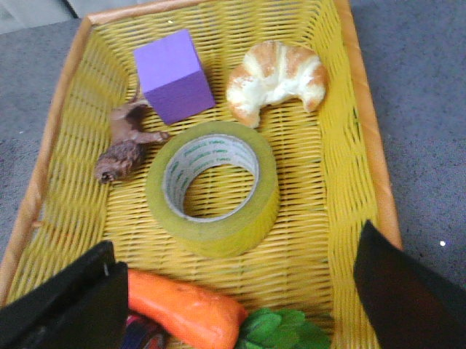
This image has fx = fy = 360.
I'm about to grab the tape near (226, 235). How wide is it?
about 108 mm
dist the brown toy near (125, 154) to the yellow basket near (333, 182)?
about 196 mm
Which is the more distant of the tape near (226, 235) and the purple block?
the purple block
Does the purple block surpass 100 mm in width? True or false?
false
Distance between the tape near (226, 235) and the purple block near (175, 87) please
about 155 mm
